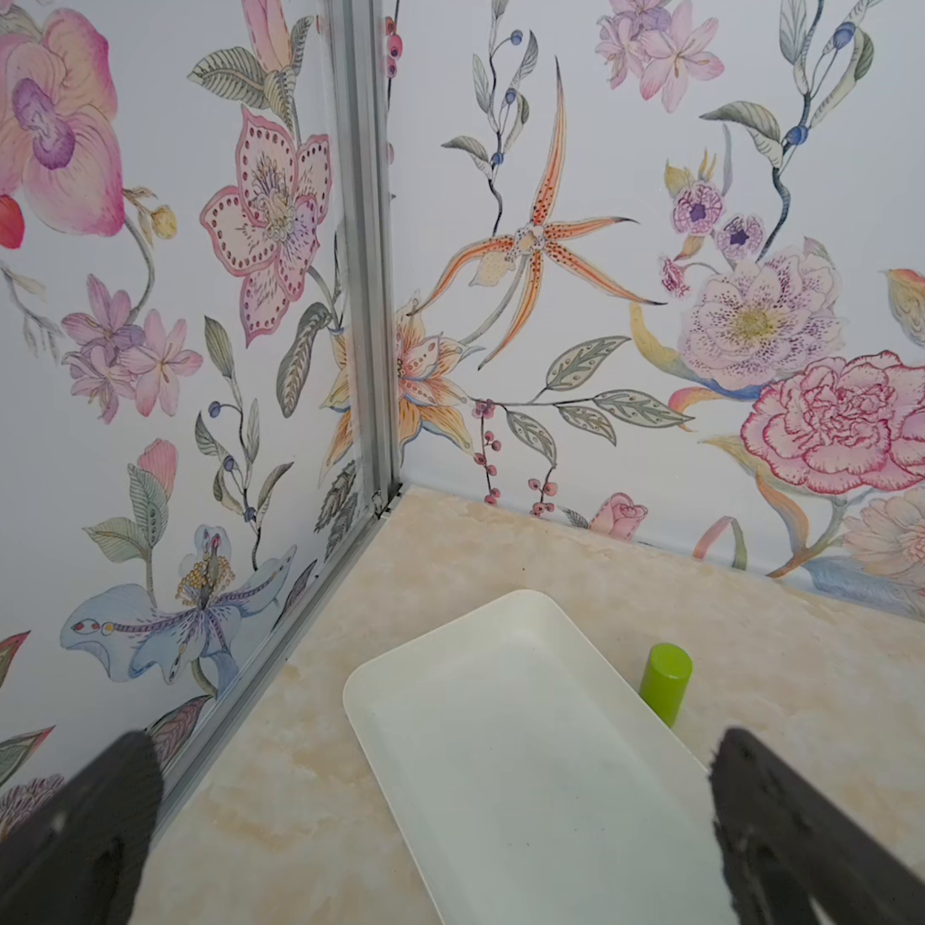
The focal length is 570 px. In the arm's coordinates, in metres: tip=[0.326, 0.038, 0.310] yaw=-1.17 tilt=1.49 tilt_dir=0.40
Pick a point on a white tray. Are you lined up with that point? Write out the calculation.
White tray: at (543, 786)
Where the gripper would land, going straight down: below the image
Gap right in the image ≈ 0.078 m
Gap up in the image ≈ 0.164 m
Image right, in the arm's axes = (cos(yaw), sin(yaw)) = (cos(-1.17), sin(-1.17)) = (0.390, -0.921)
Image up, in the arm's axes = (-sin(yaw), cos(yaw)) = (0.921, 0.390)
Move = gap right * image right + gap up * image up = 0.078 * (0.390, -0.921) + 0.164 * (0.921, 0.390) = (0.181, -0.008) m
Target = tip + move = (0.326, 0.038) + (0.181, -0.008) = (0.507, 0.030) m
Distance to move = sqrt(0.181^2 + (-0.008)^2) = 0.181 m
Lined up (within 0.02 m)? 0.181 >= 0.02, so no
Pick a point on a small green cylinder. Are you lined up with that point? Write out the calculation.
Small green cylinder: at (667, 674)
Where the gripper would land, going straight down: below the image
Gap right in the image ≈ 0.166 m
Gap up in the image ≈ 0.207 m
Image right, in the arm's axes = (cos(yaw), sin(yaw)) = (cos(-1.17), sin(-1.17)) = (0.390, -0.921)
Image up, in the arm's axes = (-sin(yaw), cos(yaw)) = (0.921, 0.390)
Move = gap right * image right + gap up * image up = 0.166 * (0.390, -0.921) + 0.207 * (0.921, 0.390) = (0.255, -0.072) m
Target = tip + move = (0.326, 0.038) + (0.255, -0.072) = (0.581, -0.034) m
Distance to move = sqrt(0.255^2 + (-0.072)^2) = 0.265 m
Lined up (within 0.02 m)? 0.265 >= 0.02, so no
